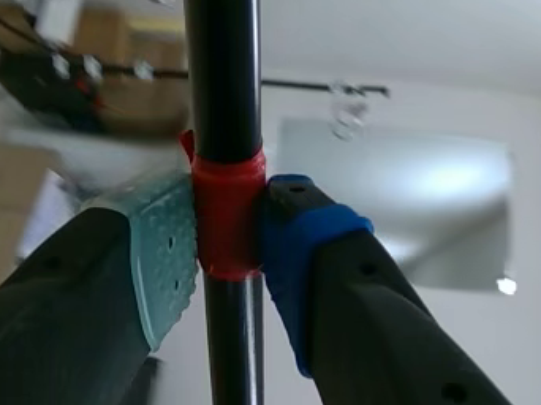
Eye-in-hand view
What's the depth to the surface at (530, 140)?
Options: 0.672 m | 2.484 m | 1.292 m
2.484 m
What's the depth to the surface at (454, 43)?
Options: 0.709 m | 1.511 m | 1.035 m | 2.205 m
2.205 m
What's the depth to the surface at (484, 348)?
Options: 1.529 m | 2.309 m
2.309 m
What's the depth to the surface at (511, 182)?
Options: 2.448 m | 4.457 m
2.448 m
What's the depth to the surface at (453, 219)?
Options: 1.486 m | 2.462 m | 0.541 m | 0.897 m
2.462 m
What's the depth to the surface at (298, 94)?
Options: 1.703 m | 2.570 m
2.570 m
